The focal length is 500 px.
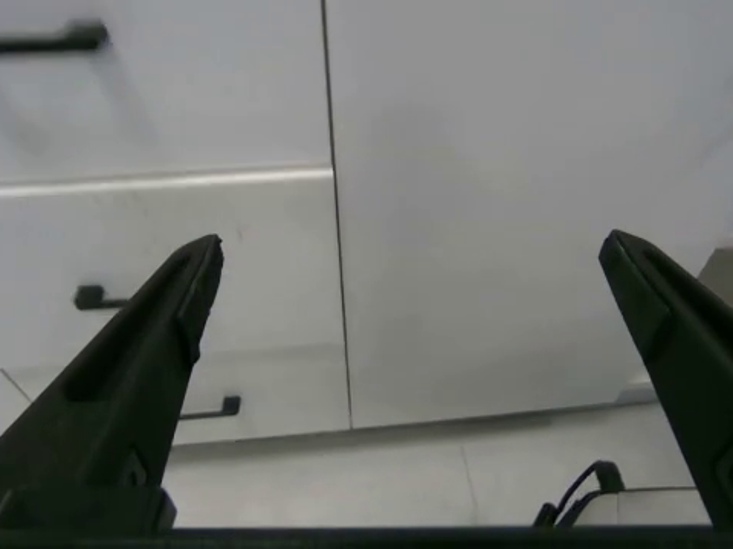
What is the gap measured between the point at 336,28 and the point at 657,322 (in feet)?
0.95

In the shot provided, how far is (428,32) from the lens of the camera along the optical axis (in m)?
0.33

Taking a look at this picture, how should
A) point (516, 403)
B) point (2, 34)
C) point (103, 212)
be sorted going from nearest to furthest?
point (2, 34) → point (103, 212) → point (516, 403)

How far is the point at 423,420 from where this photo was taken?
2.245ft

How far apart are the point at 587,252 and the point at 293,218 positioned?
0.29 m

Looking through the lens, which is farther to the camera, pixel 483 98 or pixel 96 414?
pixel 483 98

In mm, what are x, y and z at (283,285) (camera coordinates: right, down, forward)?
(-78, 11, 473)

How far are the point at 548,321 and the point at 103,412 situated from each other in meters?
0.54

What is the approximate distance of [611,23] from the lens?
336mm

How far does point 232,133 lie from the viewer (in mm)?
367

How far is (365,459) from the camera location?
2.484 ft

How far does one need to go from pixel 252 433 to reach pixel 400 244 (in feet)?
1.19

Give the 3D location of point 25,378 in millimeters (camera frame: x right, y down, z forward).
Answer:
(-363, 111, 535)

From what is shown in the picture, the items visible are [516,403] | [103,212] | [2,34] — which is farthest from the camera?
[516,403]

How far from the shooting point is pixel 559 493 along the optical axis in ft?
2.38

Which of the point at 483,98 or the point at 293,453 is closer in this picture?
the point at 483,98

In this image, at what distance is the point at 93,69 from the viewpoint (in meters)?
0.33

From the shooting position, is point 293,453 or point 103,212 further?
point 293,453

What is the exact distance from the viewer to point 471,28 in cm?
32.9

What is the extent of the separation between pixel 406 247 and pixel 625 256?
0.35 meters

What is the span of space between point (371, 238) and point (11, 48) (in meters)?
0.28

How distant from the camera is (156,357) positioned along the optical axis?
9.0 centimetres

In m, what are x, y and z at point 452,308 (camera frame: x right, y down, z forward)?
(0.091, 0.036, 0.527)
